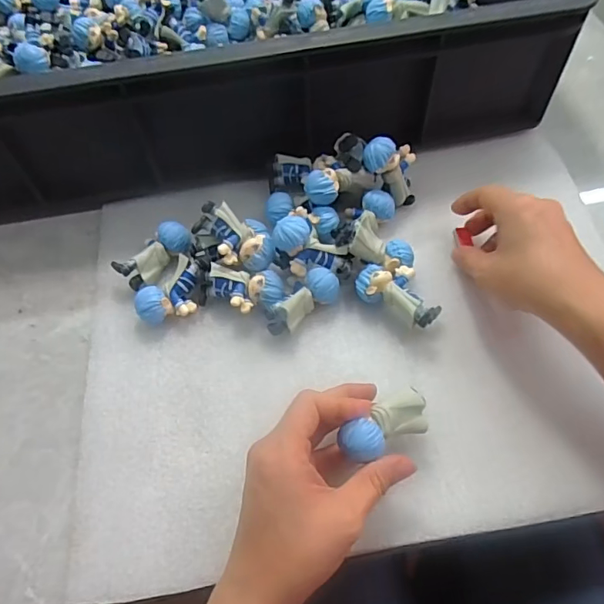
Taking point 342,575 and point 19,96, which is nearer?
point 19,96

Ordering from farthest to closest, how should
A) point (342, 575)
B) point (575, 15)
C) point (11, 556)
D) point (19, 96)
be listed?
point (342, 575) > point (575, 15) > point (19, 96) > point (11, 556)

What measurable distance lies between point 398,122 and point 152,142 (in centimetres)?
20.9

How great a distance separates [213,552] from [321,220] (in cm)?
24.3

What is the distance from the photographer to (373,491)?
26.1cm

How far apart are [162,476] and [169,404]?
0.049m

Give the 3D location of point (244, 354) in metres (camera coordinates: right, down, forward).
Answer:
(-0.042, 0.038, 0.355)

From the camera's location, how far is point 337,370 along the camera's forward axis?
34.3 centimetres

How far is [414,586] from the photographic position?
52.5cm

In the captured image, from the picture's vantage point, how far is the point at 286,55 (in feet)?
1.169

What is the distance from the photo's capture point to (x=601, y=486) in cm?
29.2

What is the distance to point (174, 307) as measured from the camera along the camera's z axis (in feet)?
1.180

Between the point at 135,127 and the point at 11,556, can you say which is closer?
the point at 11,556

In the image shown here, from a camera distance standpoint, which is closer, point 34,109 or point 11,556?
point 11,556

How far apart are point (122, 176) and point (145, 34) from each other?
5.44 inches

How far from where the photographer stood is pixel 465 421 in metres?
0.321

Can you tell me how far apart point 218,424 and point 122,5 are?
0.420 metres

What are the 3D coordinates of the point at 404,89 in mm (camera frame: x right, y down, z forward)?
(84, -174, 398)

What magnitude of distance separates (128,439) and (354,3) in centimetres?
44.1

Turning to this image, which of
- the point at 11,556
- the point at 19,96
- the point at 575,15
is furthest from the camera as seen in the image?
the point at 575,15

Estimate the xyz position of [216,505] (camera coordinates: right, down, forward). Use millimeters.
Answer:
(-53, 125, 299)

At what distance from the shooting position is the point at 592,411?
32.2 centimetres

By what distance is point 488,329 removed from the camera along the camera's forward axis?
0.356 metres
